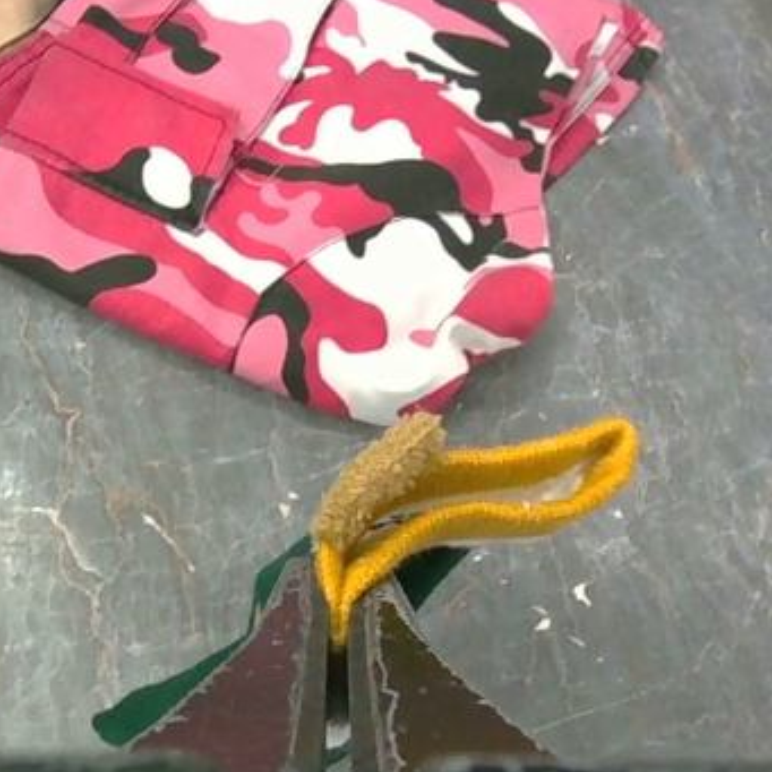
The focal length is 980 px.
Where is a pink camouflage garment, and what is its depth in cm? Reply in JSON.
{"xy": [299, 100], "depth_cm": 48.2}
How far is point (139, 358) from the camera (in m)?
0.455
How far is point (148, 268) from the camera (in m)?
0.442
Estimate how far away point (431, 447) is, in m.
0.134
